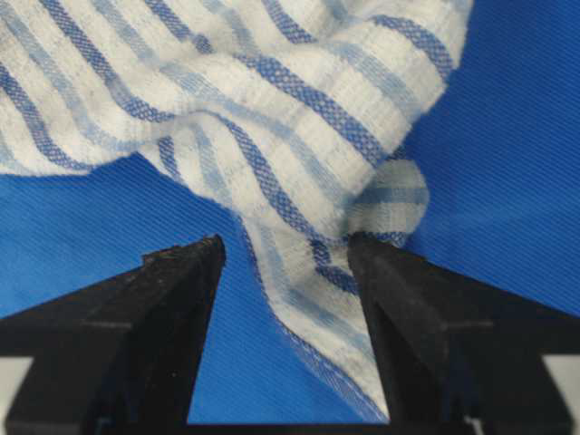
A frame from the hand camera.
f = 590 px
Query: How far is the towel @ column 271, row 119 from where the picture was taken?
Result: 15.9 cm
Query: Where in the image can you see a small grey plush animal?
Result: I don't see the small grey plush animal anywhere in the frame.
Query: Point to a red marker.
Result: I don't see a red marker.
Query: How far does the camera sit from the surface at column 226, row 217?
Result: 19.0 cm
